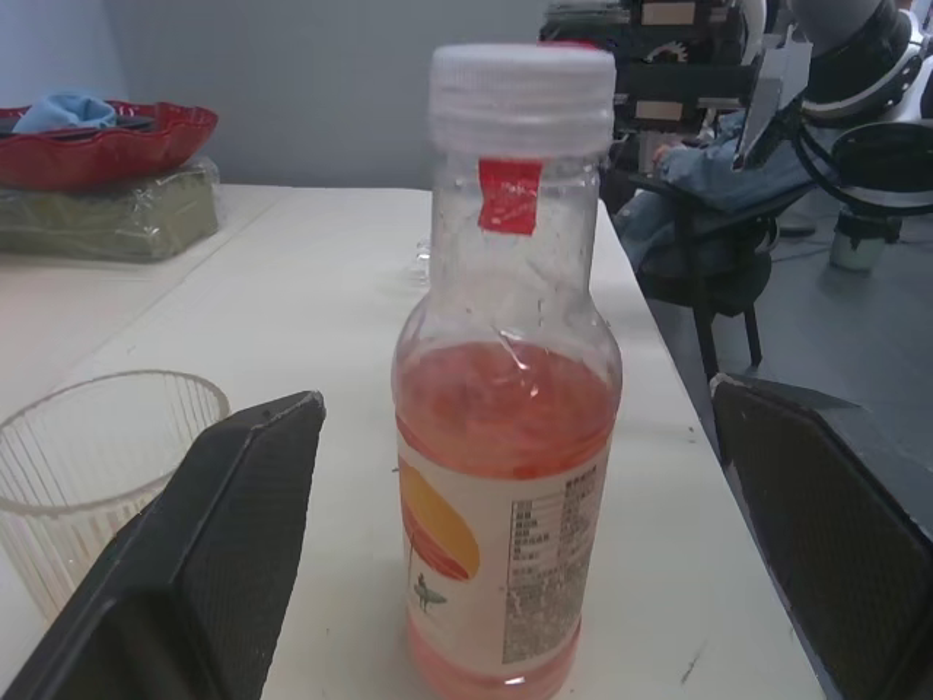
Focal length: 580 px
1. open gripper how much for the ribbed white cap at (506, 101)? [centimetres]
1.9 cm
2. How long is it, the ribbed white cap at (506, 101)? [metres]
0.036 m
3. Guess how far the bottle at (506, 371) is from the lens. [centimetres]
13.6 cm
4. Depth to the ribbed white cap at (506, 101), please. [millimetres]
105 mm
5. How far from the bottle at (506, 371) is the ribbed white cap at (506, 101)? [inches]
2.3 in
